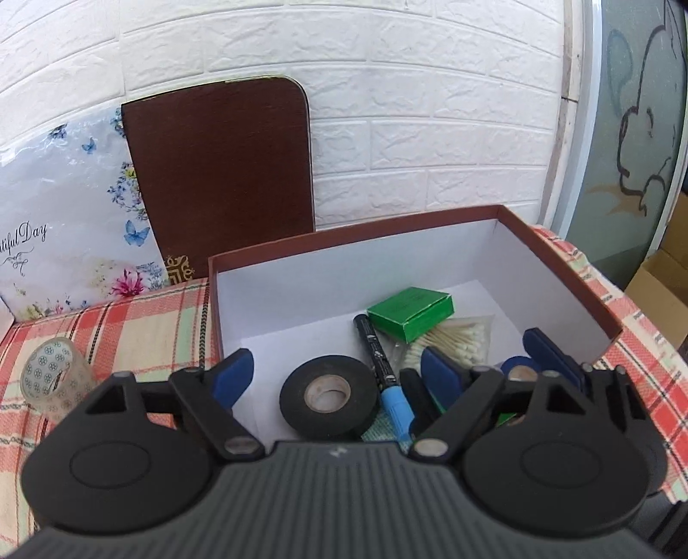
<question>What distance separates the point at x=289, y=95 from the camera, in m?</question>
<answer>Maybe 0.310 meters.</answer>
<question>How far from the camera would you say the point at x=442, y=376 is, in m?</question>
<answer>Roughly 0.113 meters from the viewpoint.</answer>
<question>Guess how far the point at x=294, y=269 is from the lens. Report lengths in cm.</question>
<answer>It's about 26.5 centimeters away.</answer>
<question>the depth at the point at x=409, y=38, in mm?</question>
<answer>It's about 316 millimeters away.</answer>
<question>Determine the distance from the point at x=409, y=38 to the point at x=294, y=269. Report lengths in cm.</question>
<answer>About 32.8 centimeters.</answer>
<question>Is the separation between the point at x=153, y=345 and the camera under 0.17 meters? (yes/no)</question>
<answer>No.</answer>
